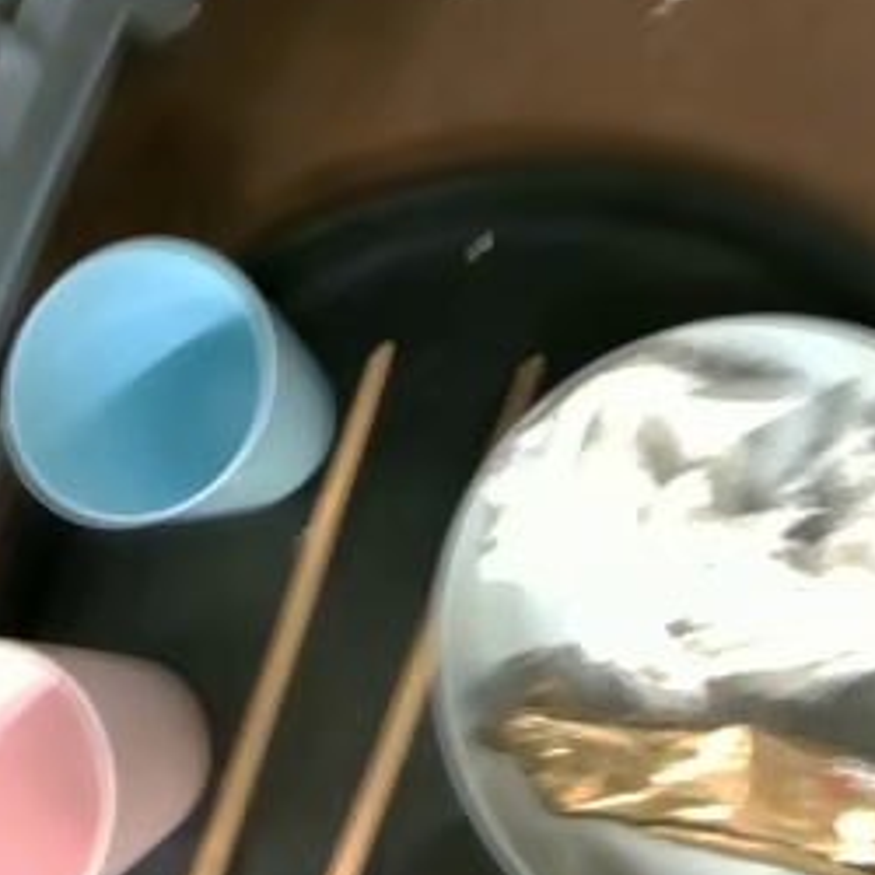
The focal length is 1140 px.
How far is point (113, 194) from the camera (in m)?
0.418
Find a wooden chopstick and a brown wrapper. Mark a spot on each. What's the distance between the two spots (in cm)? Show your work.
Wooden chopstick: pixel (208, 873), depth: about 34.8 cm
Brown wrapper: pixel (736, 789), depth: about 30.3 cm
Gap in the image plane: about 15.8 cm
Depth gap = 34.8 - 30.3 = 4.5 cm
Total distance = sqrt(gap in the image plane^2 + depth gap^2) = sqrt(15.8^2 + 4.5^2) = 16.4 cm
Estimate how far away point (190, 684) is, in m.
0.365
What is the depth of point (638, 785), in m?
0.313
